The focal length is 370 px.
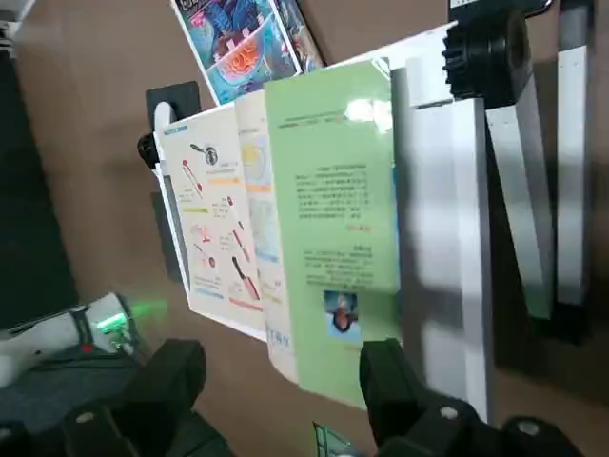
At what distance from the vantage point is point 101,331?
3.842 ft

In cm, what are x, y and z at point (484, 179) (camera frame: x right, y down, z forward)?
(10.2, -3.0, 21.1)

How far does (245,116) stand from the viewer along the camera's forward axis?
0.293m

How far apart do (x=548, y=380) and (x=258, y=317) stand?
0.283 meters

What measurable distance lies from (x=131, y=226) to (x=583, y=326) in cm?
99.2

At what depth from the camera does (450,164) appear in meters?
0.225

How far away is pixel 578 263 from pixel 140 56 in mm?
795

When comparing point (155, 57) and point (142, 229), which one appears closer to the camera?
point (155, 57)

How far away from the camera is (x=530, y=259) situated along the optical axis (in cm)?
24.3

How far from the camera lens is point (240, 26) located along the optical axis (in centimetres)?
47.0

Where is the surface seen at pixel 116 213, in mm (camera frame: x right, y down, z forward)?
(-551, -54, 1056)

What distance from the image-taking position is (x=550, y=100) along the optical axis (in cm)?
27.7

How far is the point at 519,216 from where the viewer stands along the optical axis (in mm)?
226

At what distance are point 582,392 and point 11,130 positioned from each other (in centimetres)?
197.3

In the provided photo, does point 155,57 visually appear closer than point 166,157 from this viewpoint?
No

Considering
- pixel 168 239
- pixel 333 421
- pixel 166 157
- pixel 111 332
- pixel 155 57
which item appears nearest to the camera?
pixel 166 157

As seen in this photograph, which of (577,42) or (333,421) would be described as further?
(333,421)

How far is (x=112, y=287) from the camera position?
1.281 meters

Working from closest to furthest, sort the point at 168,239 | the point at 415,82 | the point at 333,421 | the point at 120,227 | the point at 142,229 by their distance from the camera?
the point at 415,82, the point at 333,421, the point at 168,239, the point at 142,229, the point at 120,227

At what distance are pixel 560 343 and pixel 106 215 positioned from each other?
118.5 centimetres

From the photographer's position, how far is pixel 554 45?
267mm

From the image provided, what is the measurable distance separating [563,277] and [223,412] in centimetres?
81.7

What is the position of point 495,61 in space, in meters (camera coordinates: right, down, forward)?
(0.091, -0.083, 0.177)
